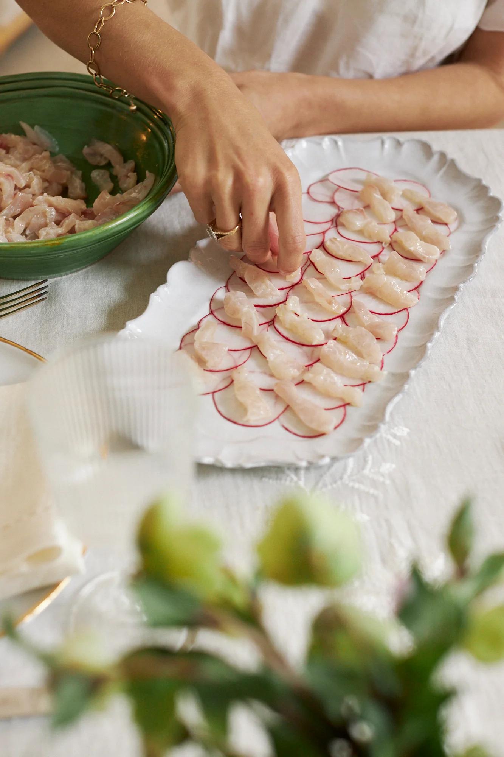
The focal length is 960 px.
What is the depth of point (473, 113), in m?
1.081
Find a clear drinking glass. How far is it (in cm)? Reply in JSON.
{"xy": [113, 444], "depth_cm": 59.4}
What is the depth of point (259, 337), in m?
0.797
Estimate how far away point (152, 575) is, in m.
0.439
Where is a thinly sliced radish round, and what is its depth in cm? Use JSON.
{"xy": [239, 411], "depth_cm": 74.4}
